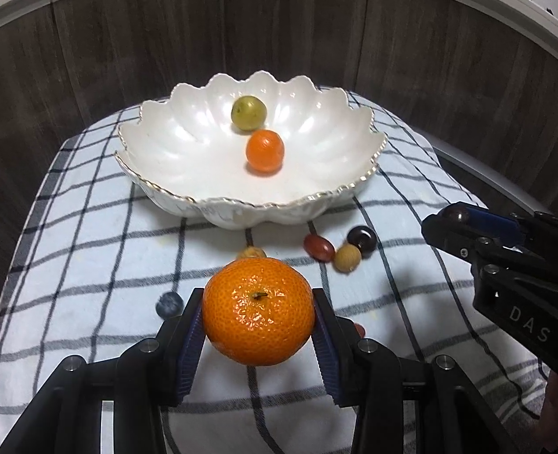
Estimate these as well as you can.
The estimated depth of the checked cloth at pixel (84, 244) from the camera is 22.0 centimeters.
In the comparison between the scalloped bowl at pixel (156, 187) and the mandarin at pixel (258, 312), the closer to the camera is the mandarin.
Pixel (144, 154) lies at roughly 26.4 centimeters from the camera.
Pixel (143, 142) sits 27.1 centimeters from the camera.
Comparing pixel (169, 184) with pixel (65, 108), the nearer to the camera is pixel (169, 184).
